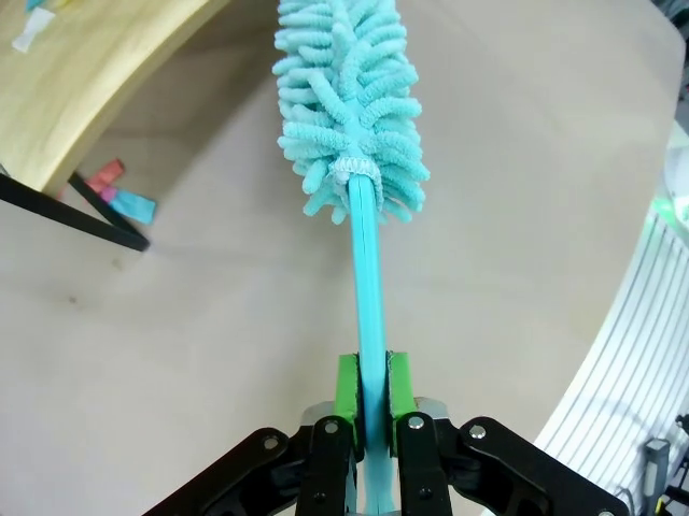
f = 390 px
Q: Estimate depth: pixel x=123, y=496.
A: 0.276 m
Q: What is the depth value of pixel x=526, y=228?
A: 0.344 m
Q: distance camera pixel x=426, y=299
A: 0.326 m
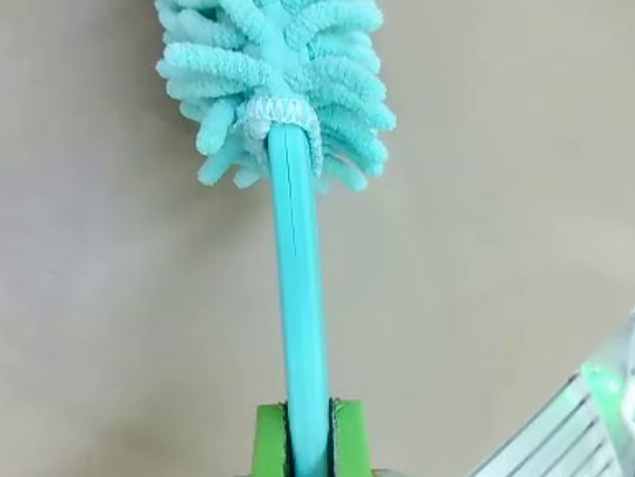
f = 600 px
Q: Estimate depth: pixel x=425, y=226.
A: 0.322 m
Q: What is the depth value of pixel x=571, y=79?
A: 0.379 m
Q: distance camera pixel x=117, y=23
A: 0.268 m
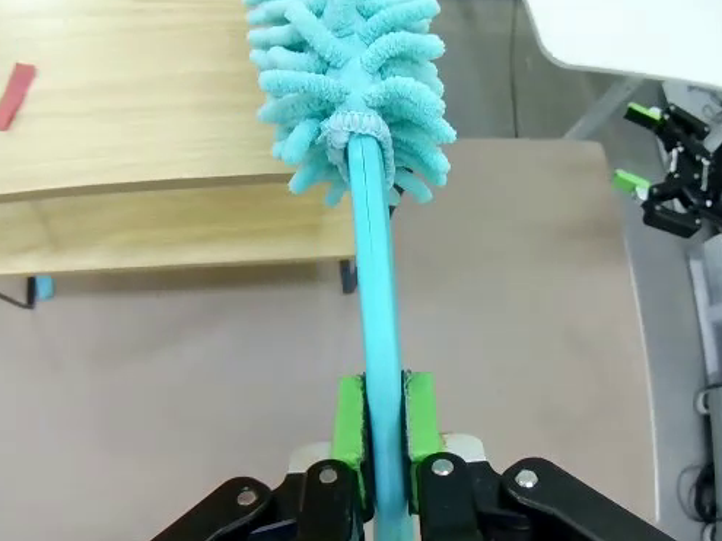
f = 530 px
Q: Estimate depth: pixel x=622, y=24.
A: 0.820 m
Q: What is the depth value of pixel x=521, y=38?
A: 1.799 m
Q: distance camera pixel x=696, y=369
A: 1.659 m
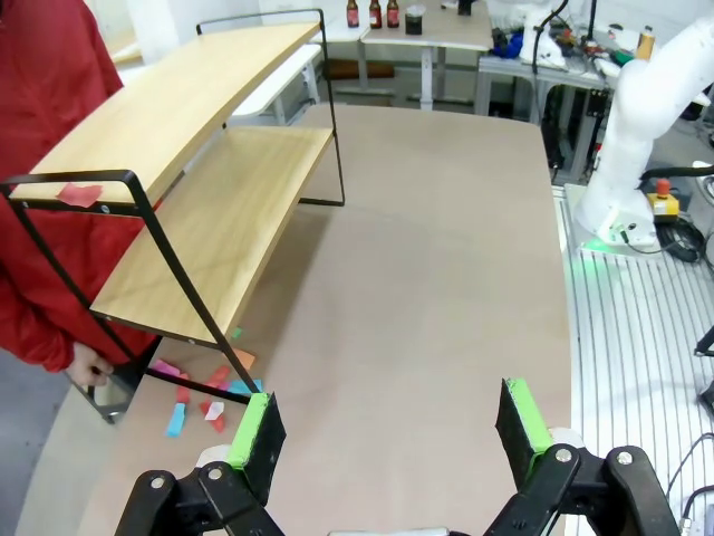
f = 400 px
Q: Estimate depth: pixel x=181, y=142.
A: 0.279 m
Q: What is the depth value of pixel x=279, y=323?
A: 0.581 m
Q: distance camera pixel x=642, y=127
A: 0.608 m
